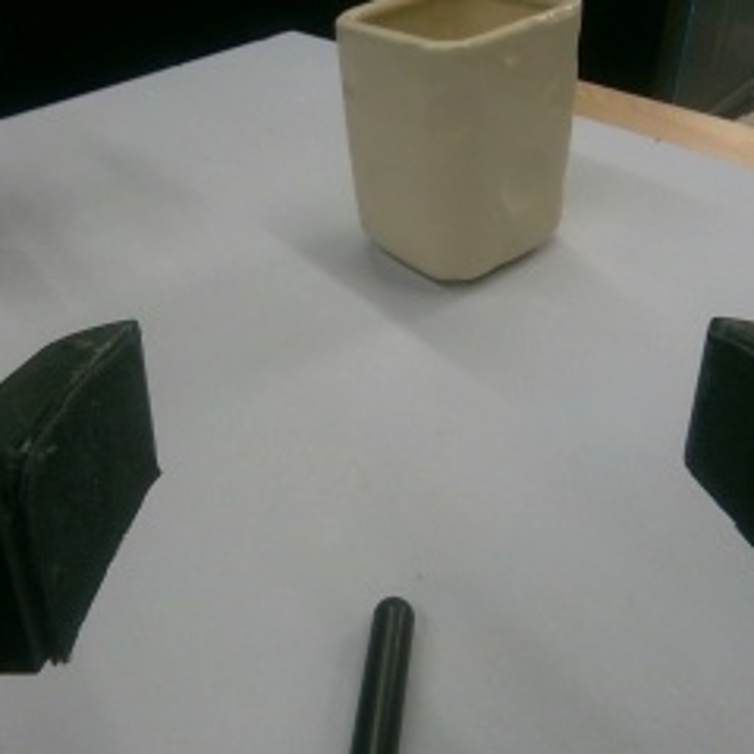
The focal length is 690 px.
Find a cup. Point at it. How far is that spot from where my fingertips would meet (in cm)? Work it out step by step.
Where the fingertips would meet: at (427, 416), depth ≈ 11.2 cm
Cup: at (460, 67), depth ≈ 24.7 cm
Ahead = object depth - fingertip depth = 24.7 - 11.2 = 13.5 cm
Right of the fingertips ≈ 2.3 cm
Down from the fingertips ≈ -11.9 cm
Total distance = √(ahead² + right² + down²) = √(13.5² + 2.3² + (-11.9)²) = 18.1 cm
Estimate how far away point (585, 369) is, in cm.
26.8
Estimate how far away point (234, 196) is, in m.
0.410
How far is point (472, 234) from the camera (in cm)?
29.5
